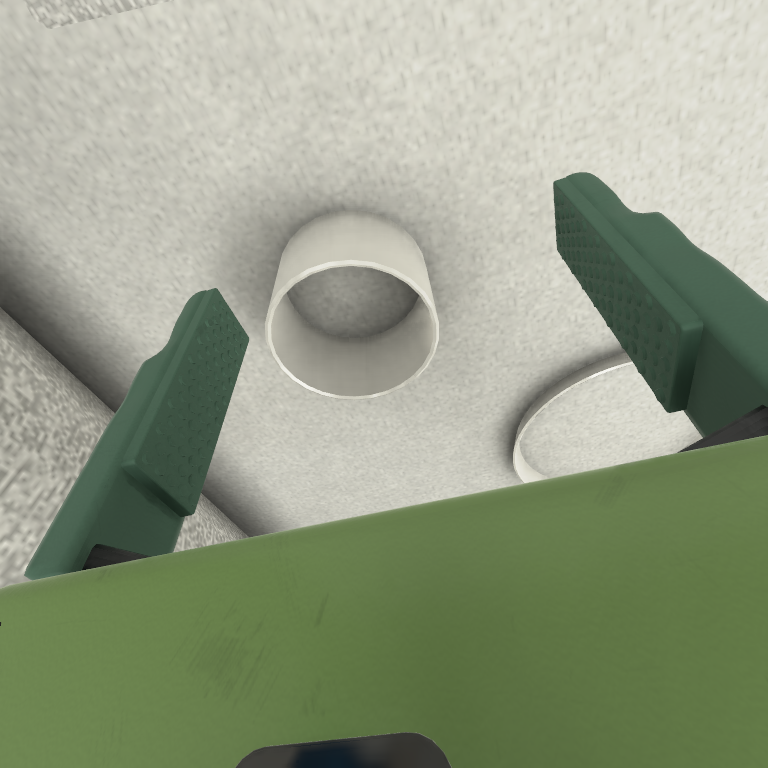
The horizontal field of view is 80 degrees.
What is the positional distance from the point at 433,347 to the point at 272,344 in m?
0.08

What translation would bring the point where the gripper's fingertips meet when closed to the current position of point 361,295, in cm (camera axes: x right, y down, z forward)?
(-1.4, -1.9, 14.1)

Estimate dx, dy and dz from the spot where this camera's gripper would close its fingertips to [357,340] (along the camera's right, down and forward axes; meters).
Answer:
(-0.018, 0.007, 0.161)

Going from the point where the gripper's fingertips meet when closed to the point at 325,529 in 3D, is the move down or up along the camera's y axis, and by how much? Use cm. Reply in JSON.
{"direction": "down", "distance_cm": 5.3}

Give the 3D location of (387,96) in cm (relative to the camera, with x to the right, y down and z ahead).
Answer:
(0.2, -13.3, 21.0)

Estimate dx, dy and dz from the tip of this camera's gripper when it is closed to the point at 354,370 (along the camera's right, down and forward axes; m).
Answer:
(-0.018, 0.028, 0.139)

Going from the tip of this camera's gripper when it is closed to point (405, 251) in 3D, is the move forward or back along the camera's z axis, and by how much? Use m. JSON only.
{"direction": "forward", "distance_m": 0.090}

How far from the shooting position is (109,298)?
0.28m

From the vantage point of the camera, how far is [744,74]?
21.1 cm

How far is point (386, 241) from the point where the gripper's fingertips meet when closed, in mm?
92

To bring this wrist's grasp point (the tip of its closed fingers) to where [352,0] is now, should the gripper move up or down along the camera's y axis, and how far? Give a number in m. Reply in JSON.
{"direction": "up", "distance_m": 0.122}

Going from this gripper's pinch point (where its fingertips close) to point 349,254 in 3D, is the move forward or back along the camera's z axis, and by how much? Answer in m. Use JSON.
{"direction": "forward", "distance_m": 0.067}

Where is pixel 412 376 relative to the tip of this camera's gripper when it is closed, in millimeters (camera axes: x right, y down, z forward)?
(16, 32, 113)

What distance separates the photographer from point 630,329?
0.09m

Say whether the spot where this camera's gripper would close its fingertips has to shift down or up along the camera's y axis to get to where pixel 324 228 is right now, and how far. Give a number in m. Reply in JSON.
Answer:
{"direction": "up", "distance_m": 0.044}

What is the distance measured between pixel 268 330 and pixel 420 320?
91 millimetres

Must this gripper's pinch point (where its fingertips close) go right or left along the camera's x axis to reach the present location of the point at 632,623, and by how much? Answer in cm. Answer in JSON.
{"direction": "right", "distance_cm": 2.0}

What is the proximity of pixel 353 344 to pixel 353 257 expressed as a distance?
0.323 ft

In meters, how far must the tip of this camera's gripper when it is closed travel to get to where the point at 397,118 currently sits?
0.12

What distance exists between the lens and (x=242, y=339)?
153mm
